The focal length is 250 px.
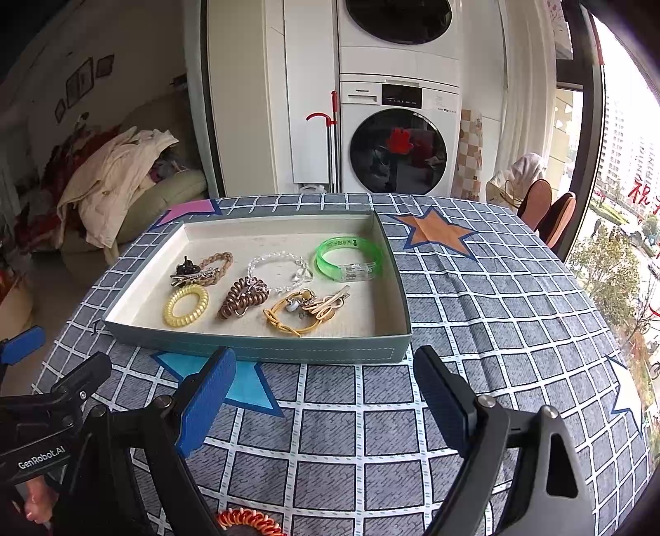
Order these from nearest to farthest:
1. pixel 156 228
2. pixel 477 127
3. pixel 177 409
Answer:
pixel 177 409, pixel 156 228, pixel 477 127

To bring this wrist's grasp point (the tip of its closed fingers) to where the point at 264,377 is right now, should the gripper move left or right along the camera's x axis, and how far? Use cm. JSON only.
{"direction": "left", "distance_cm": 4.7}

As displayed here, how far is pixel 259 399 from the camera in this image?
169 mm

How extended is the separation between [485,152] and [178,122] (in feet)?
5.538

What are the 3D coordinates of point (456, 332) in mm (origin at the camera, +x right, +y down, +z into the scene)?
(122, 46, 208)

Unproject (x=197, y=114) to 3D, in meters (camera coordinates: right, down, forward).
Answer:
(-0.555, -0.739, 0.838)

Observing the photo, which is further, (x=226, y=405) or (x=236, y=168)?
(x=236, y=168)

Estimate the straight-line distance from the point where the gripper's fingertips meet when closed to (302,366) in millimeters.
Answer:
72

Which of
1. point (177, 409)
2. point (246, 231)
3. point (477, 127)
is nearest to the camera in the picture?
point (177, 409)

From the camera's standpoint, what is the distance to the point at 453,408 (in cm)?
6.5

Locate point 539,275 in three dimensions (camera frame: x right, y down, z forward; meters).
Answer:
(0.305, -0.009, 0.261)

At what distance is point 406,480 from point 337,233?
29.9 centimetres

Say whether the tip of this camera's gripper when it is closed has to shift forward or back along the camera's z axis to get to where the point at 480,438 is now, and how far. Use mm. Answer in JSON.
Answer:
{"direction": "back", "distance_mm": 81}

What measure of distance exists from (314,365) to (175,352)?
0.129 meters

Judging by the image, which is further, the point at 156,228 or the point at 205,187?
the point at 205,187

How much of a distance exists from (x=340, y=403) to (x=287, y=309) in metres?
0.101

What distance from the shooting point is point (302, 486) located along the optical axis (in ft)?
0.391

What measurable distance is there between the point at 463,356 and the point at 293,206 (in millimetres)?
356

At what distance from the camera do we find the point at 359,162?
1159 millimetres

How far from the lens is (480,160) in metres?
1.068

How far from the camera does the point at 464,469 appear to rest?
4.1 centimetres

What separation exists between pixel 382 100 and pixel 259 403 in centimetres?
125.6

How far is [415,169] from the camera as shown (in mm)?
1129

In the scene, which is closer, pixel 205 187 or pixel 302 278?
pixel 302 278

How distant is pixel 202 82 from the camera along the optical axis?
735mm

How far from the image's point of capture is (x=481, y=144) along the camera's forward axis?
1.023m

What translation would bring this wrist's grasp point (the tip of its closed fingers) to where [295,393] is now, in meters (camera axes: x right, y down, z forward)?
(-0.022, 0.046, 0.045)
